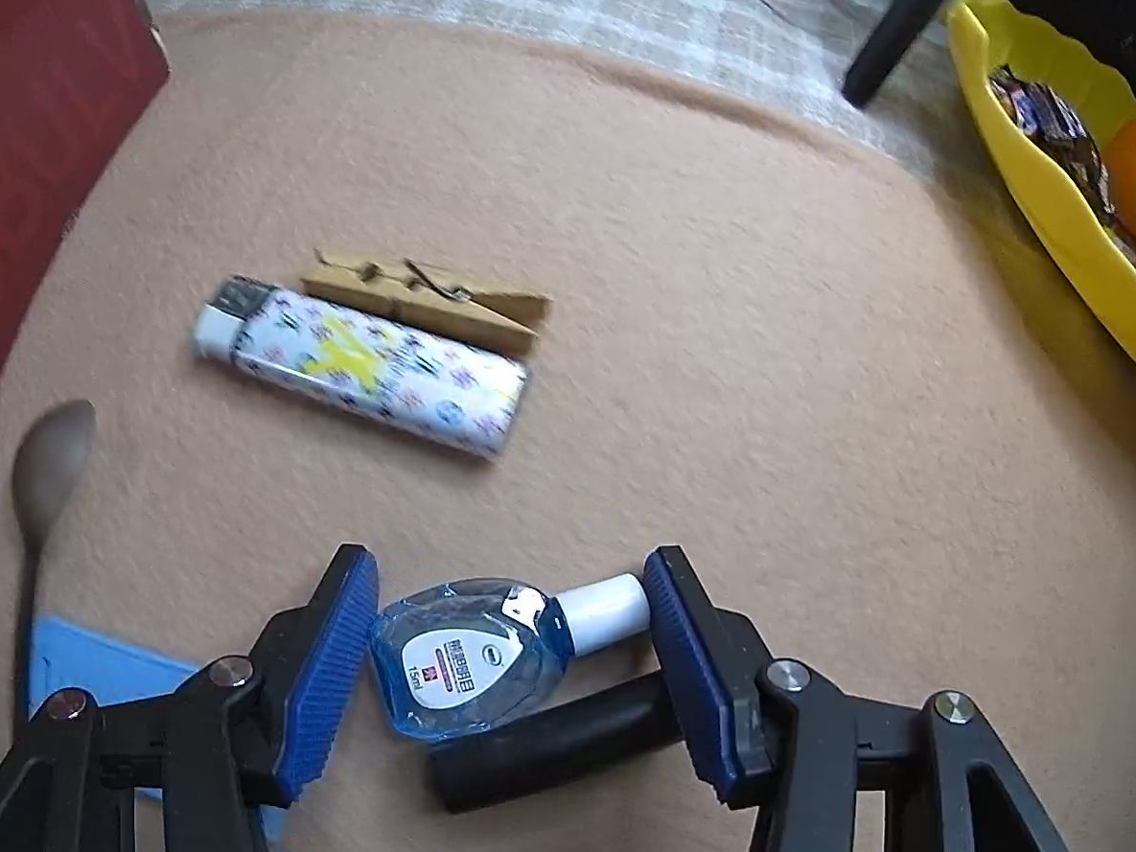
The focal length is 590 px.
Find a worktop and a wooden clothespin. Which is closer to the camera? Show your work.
Worktop: at (696, 238), depth ≈ 15.6 cm
Wooden clothespin: at (425, 300), depth ≈ 13.4 cm
Depths: 13.4 < 15.6
Answer: wooden clothespin
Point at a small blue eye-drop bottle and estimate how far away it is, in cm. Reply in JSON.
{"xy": [471, 655], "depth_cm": 10.4}
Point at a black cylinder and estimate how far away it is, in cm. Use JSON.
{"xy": [554, 741], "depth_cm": 10.3}
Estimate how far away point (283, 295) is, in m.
0.137
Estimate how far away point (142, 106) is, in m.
0.173
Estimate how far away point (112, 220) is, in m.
0.158
